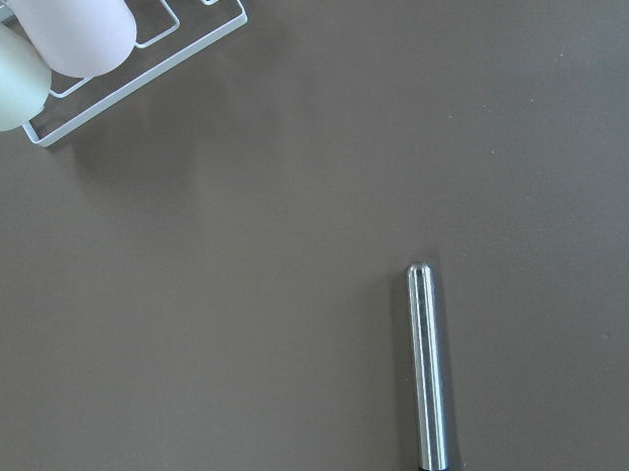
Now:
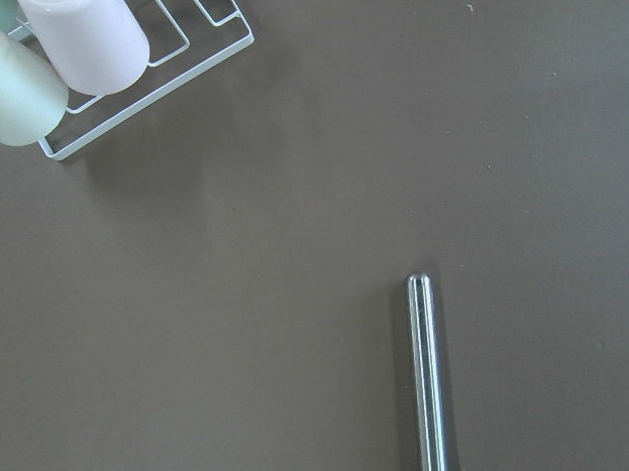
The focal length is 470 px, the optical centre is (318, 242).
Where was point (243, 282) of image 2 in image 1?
[238, 273]
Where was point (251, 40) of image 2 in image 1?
[245, 20]
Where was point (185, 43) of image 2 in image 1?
[175, 23]
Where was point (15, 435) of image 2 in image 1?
[6, 430]
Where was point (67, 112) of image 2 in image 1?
[51, 96]
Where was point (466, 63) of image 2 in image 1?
[470, 43]
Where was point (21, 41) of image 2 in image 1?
[3, 22]
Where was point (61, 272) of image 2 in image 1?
[49, 263]
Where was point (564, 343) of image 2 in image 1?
[568, 334]
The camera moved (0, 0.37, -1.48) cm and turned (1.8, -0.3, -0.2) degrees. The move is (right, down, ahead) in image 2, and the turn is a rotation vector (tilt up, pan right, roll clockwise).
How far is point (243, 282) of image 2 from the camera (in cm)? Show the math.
Match in image 1: (238, 273)
Lens distortion: small
Corrected for the turn = (238, 273) rotated by (-1.8, 0.3, 0.2) degrees = (240, 288)
Shift in y = 288 - 282 = 6 px, too small to triangulate
Depth ≈ 44.3 cm
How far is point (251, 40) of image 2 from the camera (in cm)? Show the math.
Match in image 1: (245, 20)
Lens distortion: small
Corrected for the turn = (245, 20) rotated by (-1.8, 0.3, 0.2) degrees = (249, 38)
Shift in x = 249 - 251 = -2 px, too small to triangulate
Depth ≈ 45.7 cm
